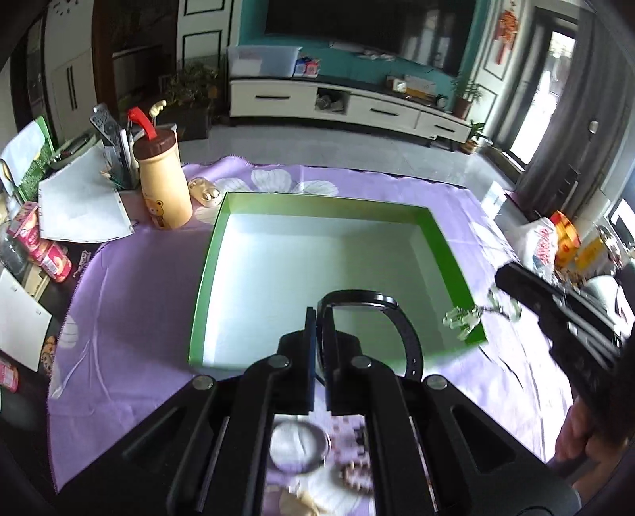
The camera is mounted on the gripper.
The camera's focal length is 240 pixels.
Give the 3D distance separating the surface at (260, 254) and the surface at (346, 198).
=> Close to 13.3 cm.
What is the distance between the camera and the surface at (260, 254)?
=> The depth is 31.7 cm.
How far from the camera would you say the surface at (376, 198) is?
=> It's 44.5 cm away.
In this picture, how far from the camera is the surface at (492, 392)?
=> Estimated at 22.1 cm.
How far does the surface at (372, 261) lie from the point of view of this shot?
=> Roughly 33.6 cm.
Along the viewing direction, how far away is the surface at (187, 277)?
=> It's about 27.6 cm away.
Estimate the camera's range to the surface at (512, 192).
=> The depth is 168.4 cm.
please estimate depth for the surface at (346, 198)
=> Close to 30.3 cm.
